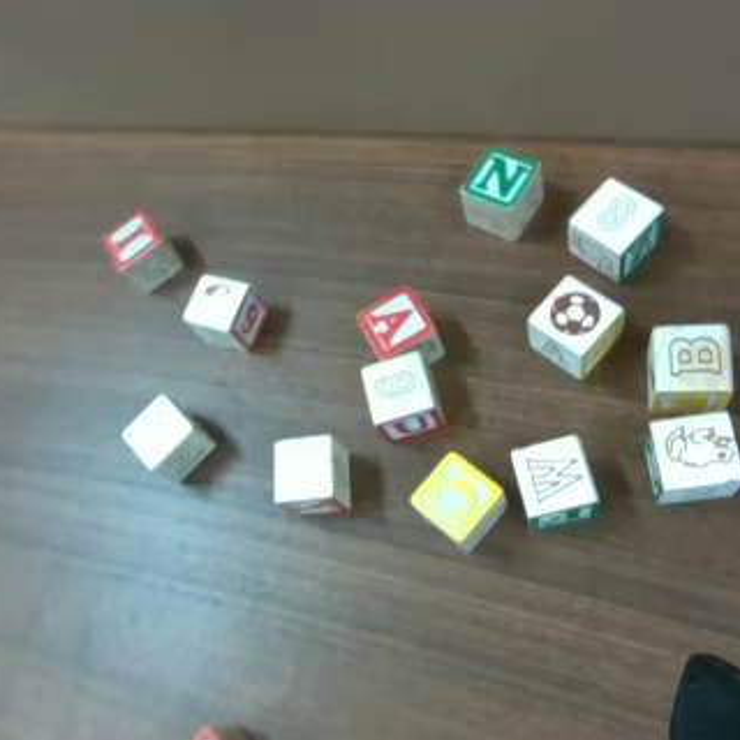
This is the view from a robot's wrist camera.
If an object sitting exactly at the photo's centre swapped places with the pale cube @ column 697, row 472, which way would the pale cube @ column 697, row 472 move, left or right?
left
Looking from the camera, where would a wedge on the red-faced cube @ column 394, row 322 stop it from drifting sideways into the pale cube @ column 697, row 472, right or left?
right
